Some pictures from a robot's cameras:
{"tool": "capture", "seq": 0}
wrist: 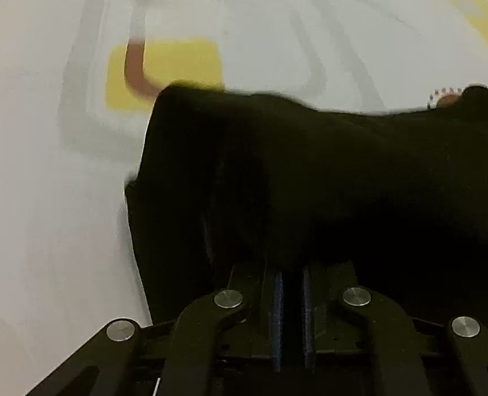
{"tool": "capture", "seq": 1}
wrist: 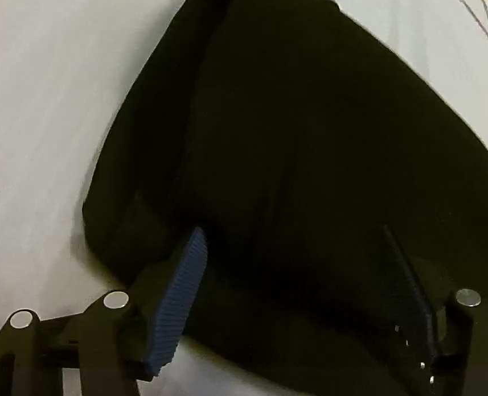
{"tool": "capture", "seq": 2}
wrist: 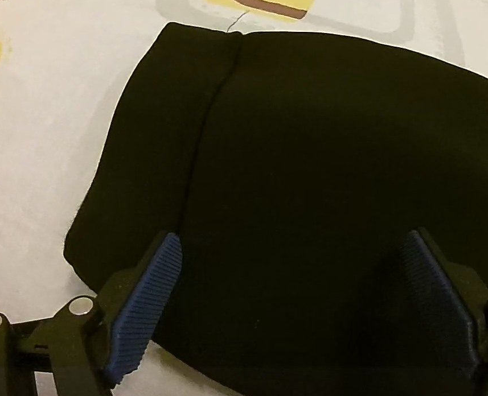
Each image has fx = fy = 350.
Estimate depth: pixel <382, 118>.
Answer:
approximately 14.2 cm
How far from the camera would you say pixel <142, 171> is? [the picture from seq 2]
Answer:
approximately 14.0 cm
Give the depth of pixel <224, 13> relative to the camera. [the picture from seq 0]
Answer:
approximately 27.3 cm
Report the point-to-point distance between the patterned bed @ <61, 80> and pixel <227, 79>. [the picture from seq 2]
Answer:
approximately 11.7 cm
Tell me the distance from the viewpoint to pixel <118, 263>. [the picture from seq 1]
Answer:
approximately 10.7 cm
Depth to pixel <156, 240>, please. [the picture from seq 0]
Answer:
approximately 16.1 cm
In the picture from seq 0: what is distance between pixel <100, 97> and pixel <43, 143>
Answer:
approximately 4.9 cm
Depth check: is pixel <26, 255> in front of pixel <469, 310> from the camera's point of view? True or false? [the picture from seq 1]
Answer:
false
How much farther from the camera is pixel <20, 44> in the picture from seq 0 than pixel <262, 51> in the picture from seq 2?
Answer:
5.2 cm
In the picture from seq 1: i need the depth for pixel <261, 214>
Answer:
approximately 12.0 cm
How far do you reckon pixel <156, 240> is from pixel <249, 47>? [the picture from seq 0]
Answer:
approximately 17.5 cm
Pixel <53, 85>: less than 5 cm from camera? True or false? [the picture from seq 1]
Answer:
false
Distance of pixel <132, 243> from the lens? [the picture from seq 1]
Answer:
approximately 10.7 cm
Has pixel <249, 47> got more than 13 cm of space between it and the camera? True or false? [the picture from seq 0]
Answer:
true
